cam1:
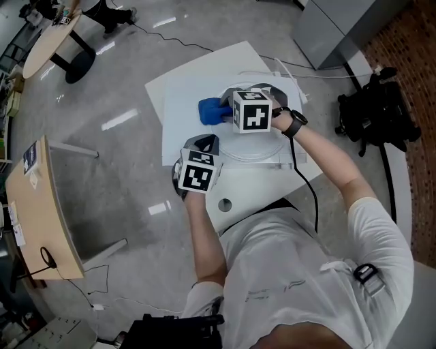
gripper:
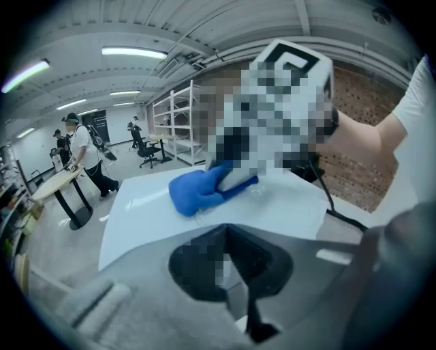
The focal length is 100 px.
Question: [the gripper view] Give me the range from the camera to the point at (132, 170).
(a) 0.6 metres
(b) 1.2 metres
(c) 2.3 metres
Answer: (c)

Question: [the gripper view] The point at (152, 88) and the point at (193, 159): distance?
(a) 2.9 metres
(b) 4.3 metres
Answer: (b)

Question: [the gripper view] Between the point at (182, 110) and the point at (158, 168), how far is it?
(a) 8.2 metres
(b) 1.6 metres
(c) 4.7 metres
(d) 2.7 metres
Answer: (b)

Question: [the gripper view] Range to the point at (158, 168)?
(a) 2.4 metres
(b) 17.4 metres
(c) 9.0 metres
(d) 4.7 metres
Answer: (a)

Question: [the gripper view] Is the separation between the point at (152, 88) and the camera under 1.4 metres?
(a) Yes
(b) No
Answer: (b)

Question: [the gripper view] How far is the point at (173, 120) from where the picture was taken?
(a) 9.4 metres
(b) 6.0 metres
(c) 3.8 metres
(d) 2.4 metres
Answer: (d)

